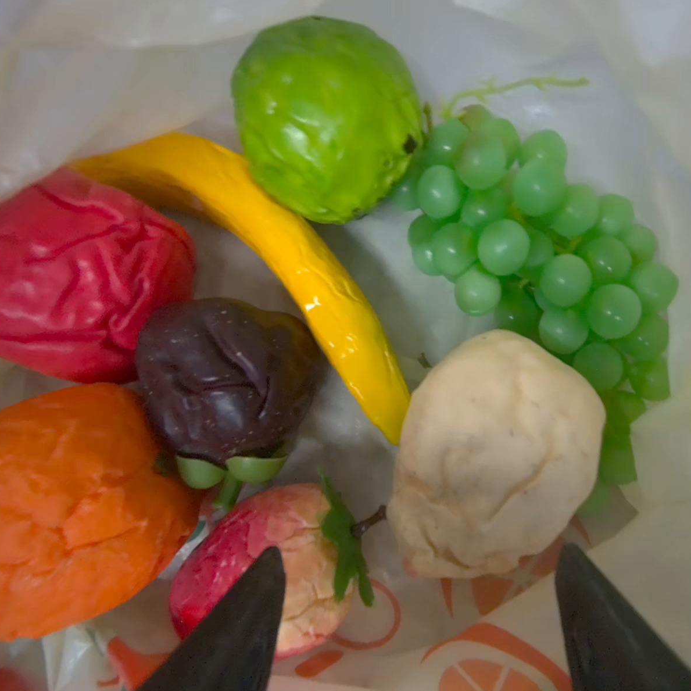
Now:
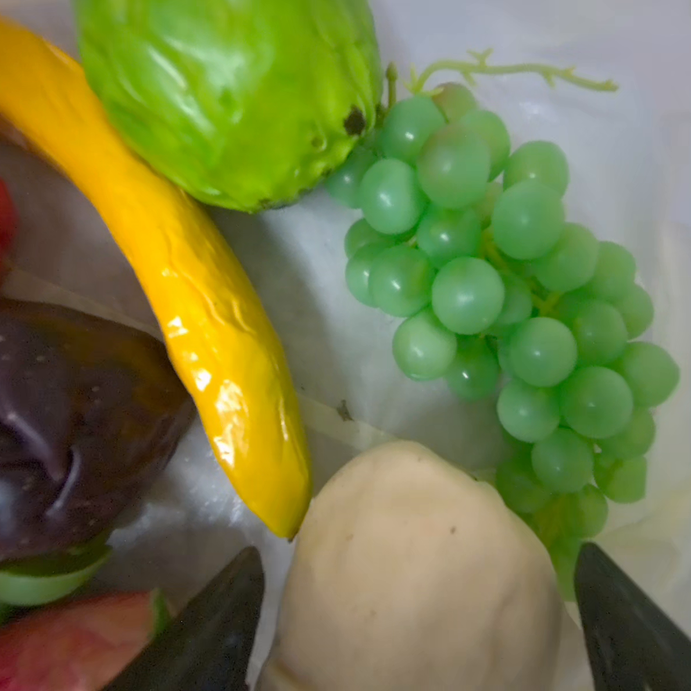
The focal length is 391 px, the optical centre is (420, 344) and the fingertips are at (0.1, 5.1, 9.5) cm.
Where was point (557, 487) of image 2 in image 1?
[596, 387]
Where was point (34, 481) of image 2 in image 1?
[252, 394]
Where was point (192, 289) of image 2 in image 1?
[318, 277]
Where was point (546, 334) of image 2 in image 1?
[565, 265]
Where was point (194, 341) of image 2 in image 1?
[324, 311]
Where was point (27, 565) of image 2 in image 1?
[249, 454]
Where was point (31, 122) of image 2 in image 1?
[208, 192]
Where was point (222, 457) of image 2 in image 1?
[352, 387]
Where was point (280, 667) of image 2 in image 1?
[409, 478]
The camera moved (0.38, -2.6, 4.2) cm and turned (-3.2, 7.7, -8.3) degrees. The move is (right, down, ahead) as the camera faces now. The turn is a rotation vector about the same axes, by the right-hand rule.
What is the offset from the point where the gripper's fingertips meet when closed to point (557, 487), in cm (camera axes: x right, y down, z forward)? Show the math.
Same point in image 1: (596, 387)
Lens distortion: small
Corrected for the turn = (596, 387) rotated by (3.2, -7.7, 8.3) degrees = (529, 383)
Parallax in y = 383 - 487 = -104 px
Pixels from centre = 383 - 344 = 39 px
Depth = (focal length · move down - pixels from centre · move ahead) / parallax = (391 · (-2.6) - 39 · 4.2) / (-104) = (-1016.6 - 163.8) / (-104) = -1180.4 / (-104) = 11.4 cm
Right of the camera ≈ 4.0 cm
Down from the camera ≈ 3.9 cm
From the fingertips = (right, down, depth) - fingertips = (4.0, 3.9, 11.4) - (0.1, 5.1, 9.5) = (3.9, -1.2, 1.9) cm
Is that point where the fingertips would close? no
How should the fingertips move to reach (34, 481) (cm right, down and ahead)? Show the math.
Same point in image 1: (252, 394)
Lens distortion: small
Corrected for the turn = (252, 394) rotated by (3.2, -7.7, 8.3) degrees = (182, 344)
Parallax in x = 182 - 34 = 148 px
Pixels from centre = 182 - 420 = -238 px
Depth = (focal length · move right - pixels from centre · move ahead) / parallax = (391 · 0.38 - (-238) · 4.2) / 148 = (148.58 - (-999.6)) / 148 = 1148.18 / 148 = 7.8 cm
Right of the camera = (x - centre x) · depth / focal length = (34 - 420) · 7.8 / 391 = -7.7 cm
Down from the camera = (y - centre y) · depth / focal length = (481 - 344) · 7.8 / 391 = 2.7 cm
From the fingertips = (right, down, depth) - fingertips = (-7.7, 2.7, 7.8) - (0.1, 5.1, 9.5) = (-7.8, -2.4, -1.7) cm
Is that point where the fingertips would close? no
